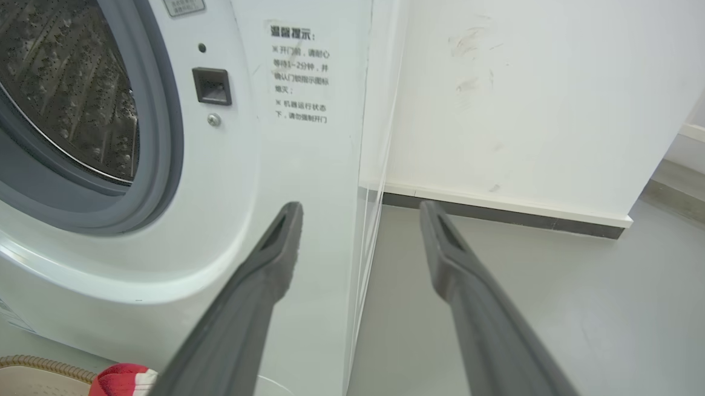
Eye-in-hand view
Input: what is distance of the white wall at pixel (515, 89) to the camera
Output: The white wall at pixel (515, 89) sits about 68 cm away.
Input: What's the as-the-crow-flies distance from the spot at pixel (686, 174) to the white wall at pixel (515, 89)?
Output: I'd say 98 cm.
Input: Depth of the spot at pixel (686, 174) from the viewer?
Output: Roughly 105 cm from the viewpoint.
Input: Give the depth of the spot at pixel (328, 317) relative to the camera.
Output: 27 cm or so.
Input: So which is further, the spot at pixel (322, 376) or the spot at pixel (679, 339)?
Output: It's the spot at pixel (679, 339).
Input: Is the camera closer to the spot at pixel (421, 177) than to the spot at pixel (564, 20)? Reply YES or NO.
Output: NO
